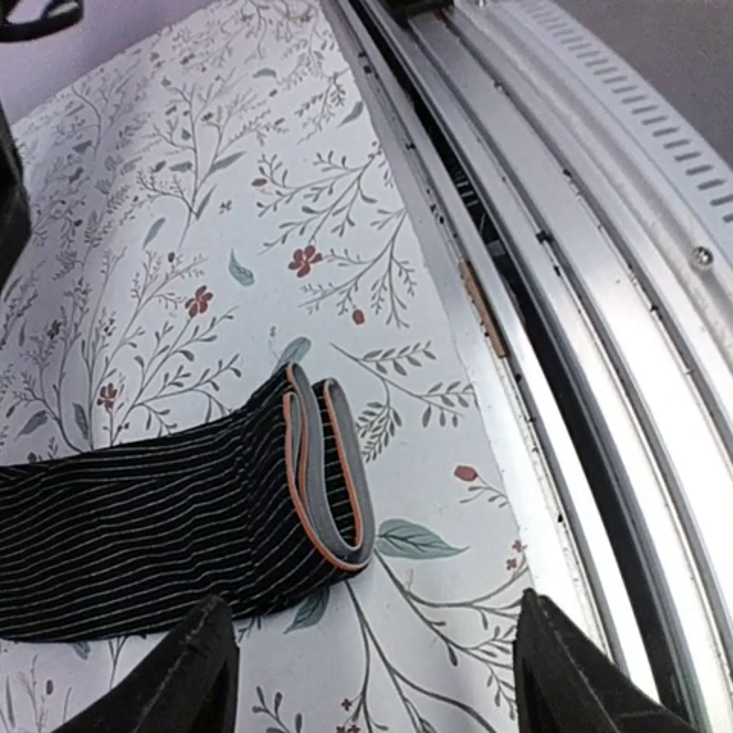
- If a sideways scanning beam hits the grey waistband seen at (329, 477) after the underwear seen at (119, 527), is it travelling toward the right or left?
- Right.
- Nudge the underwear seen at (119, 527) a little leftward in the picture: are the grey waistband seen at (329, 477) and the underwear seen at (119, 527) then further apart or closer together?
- Further apart.
